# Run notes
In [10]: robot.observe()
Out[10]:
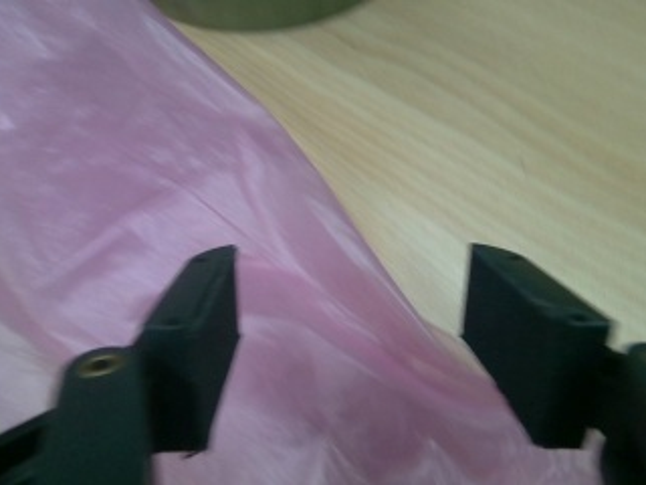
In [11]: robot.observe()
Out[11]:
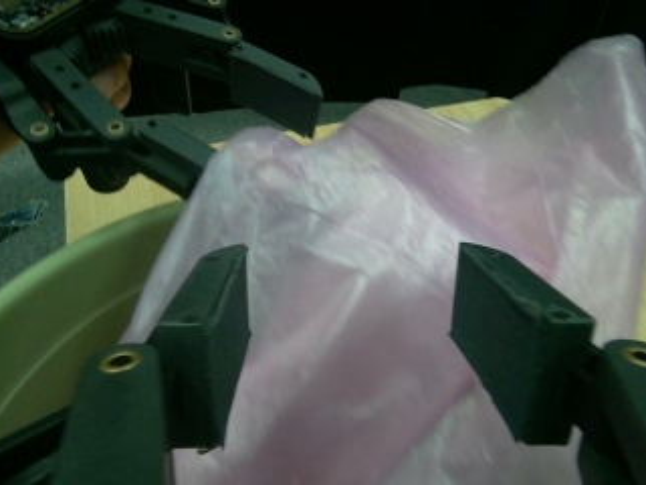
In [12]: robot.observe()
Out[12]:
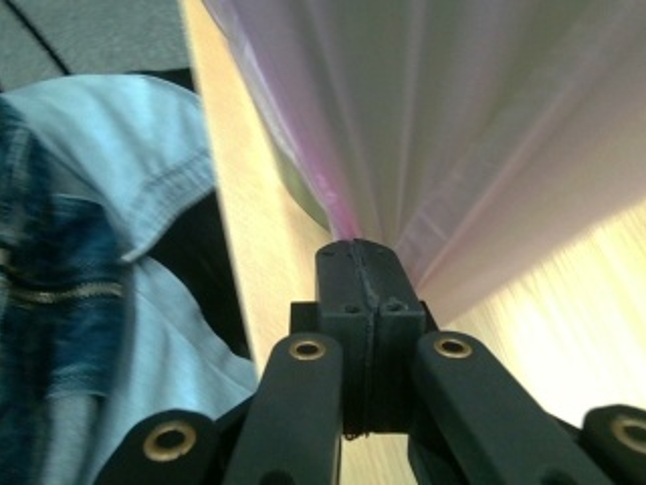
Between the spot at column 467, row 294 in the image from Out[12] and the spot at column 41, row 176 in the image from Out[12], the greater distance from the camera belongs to the spot at column 41, row 176 in the image from Out[12].
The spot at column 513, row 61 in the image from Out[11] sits one hundred forty-nine centimetres from the camera.
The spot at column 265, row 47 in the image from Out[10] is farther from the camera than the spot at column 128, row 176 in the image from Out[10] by four centimetres.
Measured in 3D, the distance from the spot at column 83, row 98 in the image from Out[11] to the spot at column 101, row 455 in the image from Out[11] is thirteen centimetres.
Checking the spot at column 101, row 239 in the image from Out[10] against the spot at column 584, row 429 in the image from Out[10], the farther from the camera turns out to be the spot at column 101, row 239 in the image from Out[10].
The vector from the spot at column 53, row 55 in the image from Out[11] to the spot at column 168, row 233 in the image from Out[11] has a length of seven centimetres.
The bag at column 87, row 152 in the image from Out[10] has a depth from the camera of eighteen centimetres.
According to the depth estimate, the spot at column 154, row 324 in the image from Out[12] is twenty-four centimetres from the camera.
